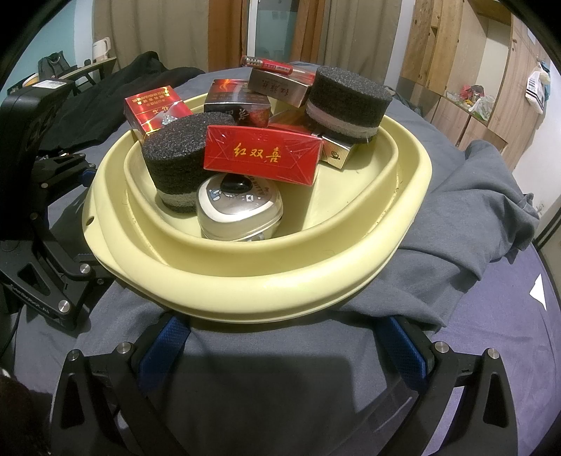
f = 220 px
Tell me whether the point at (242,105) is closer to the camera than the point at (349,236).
No
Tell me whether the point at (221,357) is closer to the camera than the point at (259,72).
Yes
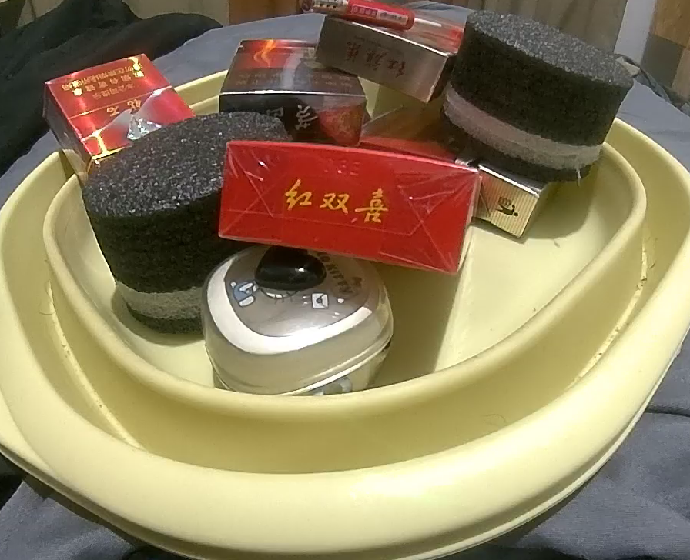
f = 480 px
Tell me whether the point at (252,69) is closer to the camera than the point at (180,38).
Yes
